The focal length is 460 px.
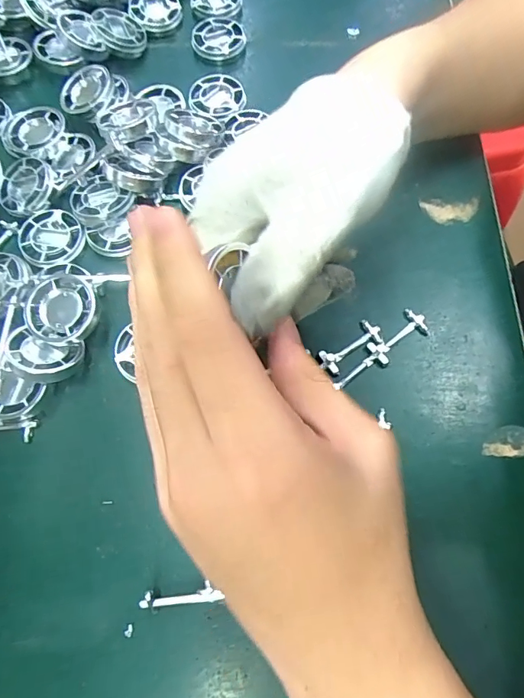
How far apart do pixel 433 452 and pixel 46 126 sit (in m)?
0.312

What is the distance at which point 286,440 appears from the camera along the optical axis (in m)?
0.121

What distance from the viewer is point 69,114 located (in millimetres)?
302

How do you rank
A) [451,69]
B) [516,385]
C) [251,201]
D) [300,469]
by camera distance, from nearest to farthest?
[300,469] → [251,201] → [451,69] → [516,385]

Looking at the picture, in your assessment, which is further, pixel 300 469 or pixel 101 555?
pixel 101 555

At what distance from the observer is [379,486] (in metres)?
0.141

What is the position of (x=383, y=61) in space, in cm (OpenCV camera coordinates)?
(5.6, -13.3, 21.3)

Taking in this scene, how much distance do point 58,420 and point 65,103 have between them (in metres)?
0.215

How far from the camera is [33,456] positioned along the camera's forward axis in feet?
0.790

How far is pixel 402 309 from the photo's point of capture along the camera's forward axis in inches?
10.65

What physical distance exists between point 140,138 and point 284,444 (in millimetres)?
243

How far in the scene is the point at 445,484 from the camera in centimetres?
23.6

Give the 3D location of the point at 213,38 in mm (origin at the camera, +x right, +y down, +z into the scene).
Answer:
(-36, -231, 343)

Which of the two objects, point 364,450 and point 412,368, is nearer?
point 364,450

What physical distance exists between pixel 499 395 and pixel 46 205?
0.953 ft

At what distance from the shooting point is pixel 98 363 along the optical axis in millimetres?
260

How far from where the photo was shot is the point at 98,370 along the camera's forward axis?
0.259m

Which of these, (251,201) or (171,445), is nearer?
(171,445)

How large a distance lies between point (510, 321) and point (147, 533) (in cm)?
23.2

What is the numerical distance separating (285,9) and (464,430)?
35.5 cm

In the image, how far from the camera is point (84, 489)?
236 millimetres

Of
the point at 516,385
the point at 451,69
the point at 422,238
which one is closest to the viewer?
the point at 451,69

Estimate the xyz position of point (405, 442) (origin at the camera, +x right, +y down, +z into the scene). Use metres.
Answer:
(0.076, 0.049, 0.242)
